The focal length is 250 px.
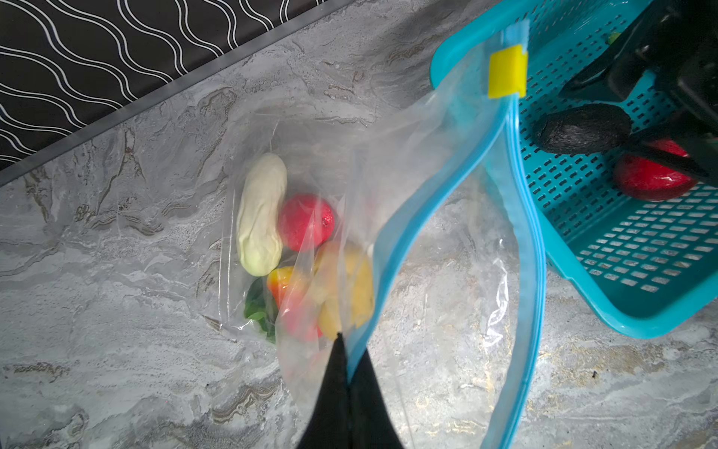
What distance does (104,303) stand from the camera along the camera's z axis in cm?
31.0

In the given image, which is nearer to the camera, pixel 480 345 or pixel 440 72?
pixel 440 72

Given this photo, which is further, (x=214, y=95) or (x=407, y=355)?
(x=214, y=95)

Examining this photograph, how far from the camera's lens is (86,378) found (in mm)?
300

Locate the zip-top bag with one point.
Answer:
(427, 175)

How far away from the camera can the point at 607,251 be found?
0.257 meters

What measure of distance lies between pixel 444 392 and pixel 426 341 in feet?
0.174

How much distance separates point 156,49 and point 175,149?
122 millimetres

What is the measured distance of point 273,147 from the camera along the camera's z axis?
0.324m

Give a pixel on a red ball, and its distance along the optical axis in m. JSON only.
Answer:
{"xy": [305, 222], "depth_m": 0.286}

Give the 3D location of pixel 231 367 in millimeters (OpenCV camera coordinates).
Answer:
(-141, 172, 293)

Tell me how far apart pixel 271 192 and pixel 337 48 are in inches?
8.19

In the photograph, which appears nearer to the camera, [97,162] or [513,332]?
[513,332]

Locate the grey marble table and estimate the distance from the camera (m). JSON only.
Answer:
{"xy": [116, 350], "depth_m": 0.302}

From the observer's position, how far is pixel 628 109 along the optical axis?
0.301m

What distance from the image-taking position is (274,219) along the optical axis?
0.271 metres

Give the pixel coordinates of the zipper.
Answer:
(521,217)

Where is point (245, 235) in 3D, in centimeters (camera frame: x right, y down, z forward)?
(-11.1, 2.5, 26.1)

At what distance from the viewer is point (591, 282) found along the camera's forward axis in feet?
0.605

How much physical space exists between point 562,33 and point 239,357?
534mm

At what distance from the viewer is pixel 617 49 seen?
18.8 cm
